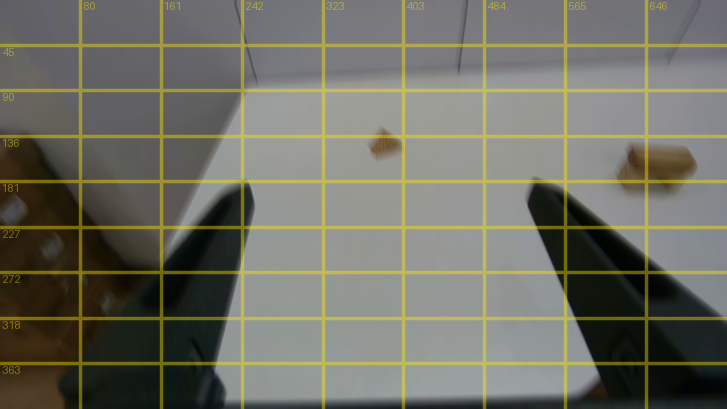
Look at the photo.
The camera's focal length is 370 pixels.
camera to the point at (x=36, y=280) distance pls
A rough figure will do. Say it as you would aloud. thirty-six inches
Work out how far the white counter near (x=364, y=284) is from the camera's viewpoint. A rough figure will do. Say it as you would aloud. fifteen inches
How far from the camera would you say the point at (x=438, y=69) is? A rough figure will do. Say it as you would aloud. twenty-eight inches
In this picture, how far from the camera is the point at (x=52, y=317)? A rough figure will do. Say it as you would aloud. thirty-eight inches
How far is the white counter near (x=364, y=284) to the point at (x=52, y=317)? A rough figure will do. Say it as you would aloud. forty-one inches
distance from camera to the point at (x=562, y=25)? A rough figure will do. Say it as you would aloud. twenty-six inches
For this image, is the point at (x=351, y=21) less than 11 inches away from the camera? nope
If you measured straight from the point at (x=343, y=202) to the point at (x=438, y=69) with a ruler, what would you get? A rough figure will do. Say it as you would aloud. sixteen inches
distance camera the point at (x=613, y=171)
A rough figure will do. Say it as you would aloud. nineteen inches
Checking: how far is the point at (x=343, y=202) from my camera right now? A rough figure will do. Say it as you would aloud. eighteen inches
